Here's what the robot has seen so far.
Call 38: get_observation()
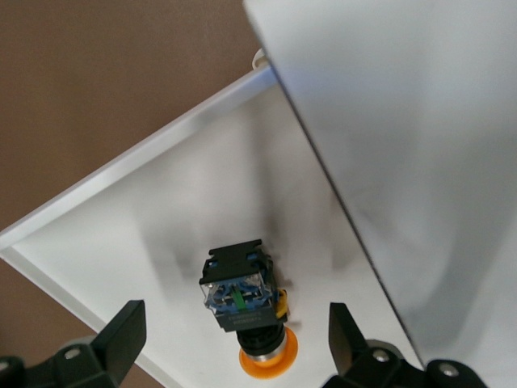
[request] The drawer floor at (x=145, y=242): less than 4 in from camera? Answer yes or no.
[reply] No.
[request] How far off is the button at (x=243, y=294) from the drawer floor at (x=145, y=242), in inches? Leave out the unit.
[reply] 2.6
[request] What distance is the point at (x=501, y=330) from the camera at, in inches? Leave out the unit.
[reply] 4.2
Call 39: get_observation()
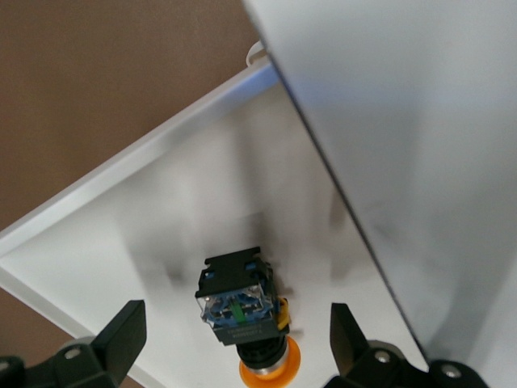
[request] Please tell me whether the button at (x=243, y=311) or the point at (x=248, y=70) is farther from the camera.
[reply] button at (x=243, y=311)
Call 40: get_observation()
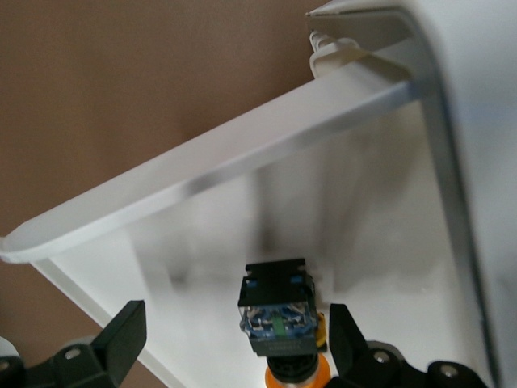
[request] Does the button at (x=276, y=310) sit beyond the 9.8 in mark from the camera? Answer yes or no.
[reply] No.
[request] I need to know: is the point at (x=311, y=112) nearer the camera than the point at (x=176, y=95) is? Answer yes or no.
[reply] Yes.
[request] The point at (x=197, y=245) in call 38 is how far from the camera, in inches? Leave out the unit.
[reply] 7.2
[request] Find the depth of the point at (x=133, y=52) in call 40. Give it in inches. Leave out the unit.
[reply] 12.3
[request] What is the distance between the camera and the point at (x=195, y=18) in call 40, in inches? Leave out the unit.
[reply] 11.7
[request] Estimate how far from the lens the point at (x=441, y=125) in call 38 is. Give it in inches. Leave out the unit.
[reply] 2.9
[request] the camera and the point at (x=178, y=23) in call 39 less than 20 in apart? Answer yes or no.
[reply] Yes.
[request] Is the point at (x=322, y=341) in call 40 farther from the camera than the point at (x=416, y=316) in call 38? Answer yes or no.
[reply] Yes.
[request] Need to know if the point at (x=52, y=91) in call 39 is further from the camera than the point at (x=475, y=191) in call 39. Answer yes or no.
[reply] Yes.
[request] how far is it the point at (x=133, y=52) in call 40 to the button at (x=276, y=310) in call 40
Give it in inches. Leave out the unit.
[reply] 11.5
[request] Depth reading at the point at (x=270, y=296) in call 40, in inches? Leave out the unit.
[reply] 5.8
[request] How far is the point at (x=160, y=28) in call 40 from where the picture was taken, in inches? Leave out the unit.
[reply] 11.9
